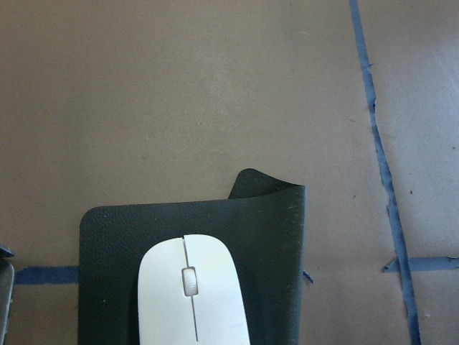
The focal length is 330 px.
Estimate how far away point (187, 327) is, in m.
0.178
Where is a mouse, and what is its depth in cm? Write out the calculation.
Position in the image: (188, 289)
Endpoints: (138, 289), (239, 289)
Size in pixels = 239 - 138 = 101 px
Real size ≈ 5.7 cm
Depth = focal length × real size / size in pixels = 330 × 5.7 / 101 = 18.6 cm
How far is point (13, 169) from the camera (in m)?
0.208
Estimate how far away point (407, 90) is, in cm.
31.8
